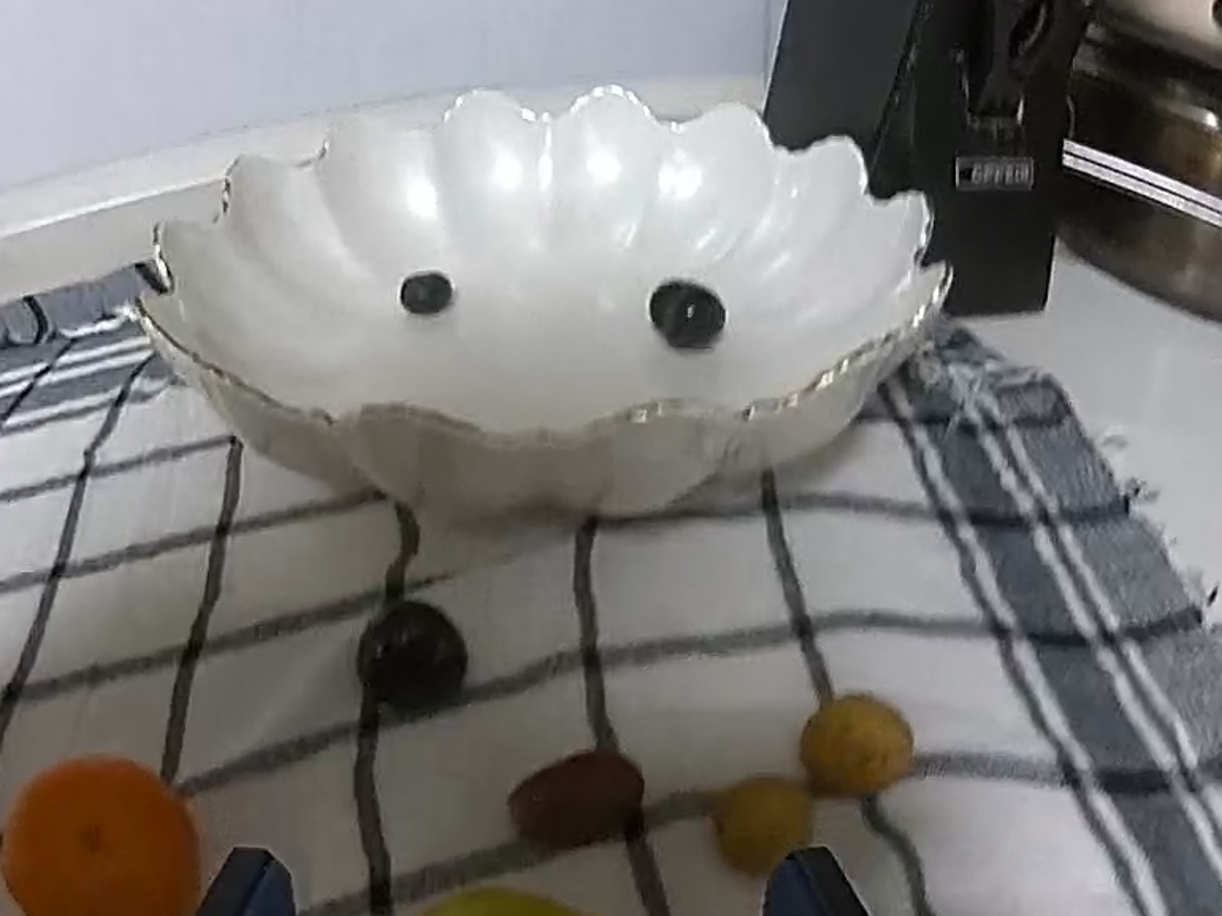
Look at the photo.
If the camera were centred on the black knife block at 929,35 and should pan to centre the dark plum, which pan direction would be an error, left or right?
Right
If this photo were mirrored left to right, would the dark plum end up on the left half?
No
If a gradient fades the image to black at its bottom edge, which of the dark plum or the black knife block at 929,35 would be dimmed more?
The dark plum
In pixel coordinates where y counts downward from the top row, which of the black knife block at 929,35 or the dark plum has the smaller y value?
The black knife block
